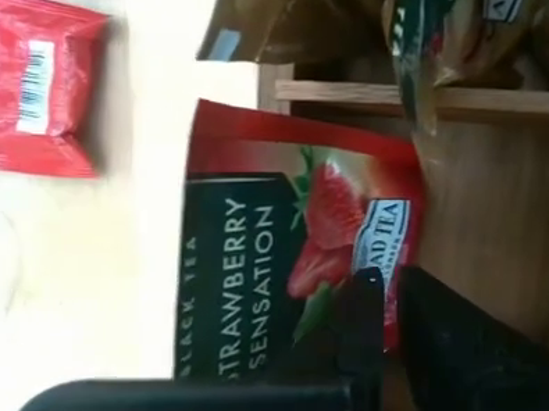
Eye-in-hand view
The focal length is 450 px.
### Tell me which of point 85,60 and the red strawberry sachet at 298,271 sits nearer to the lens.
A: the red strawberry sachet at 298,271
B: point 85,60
A: the red strawberry sachet at 298,271

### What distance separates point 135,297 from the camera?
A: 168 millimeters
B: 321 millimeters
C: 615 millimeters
A: 168 millimeters

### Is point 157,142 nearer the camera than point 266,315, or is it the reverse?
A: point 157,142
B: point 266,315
B: point 266,315

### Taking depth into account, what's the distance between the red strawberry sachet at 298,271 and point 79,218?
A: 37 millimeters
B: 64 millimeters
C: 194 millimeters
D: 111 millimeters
D: 111 millimeters

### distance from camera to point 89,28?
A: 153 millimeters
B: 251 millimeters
A: 153 millimeters

